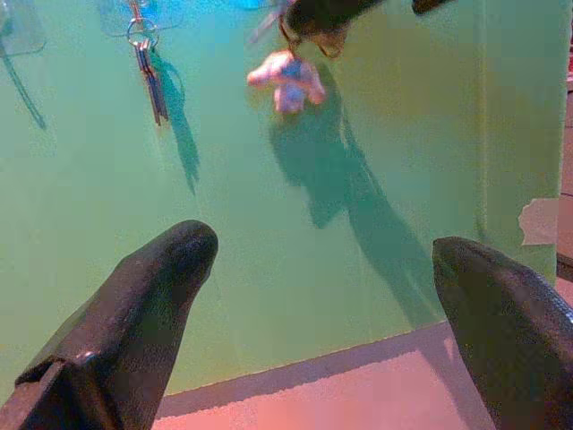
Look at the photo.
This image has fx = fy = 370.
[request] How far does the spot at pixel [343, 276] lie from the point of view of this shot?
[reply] 0.311 m
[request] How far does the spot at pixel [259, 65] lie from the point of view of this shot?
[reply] 0.253 m
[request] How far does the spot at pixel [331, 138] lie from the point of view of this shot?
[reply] 0.278 m
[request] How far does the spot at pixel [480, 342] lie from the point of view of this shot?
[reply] 0.078 m
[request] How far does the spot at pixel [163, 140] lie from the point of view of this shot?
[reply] 0.255 m
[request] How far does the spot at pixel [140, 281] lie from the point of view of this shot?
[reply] 0.069 m
